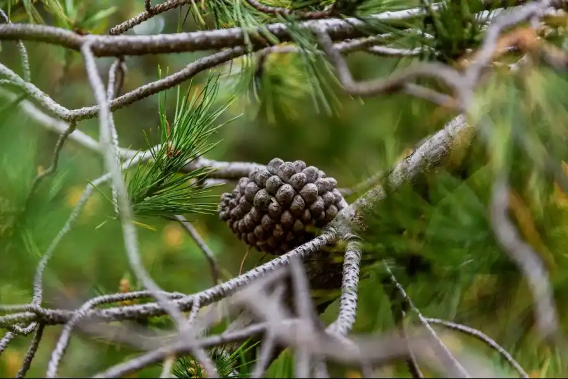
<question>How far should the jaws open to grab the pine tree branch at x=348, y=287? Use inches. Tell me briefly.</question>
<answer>0.4 inches, roughly.</answer>
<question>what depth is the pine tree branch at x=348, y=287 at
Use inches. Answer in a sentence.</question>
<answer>It's 16.6 inches away.</answer>
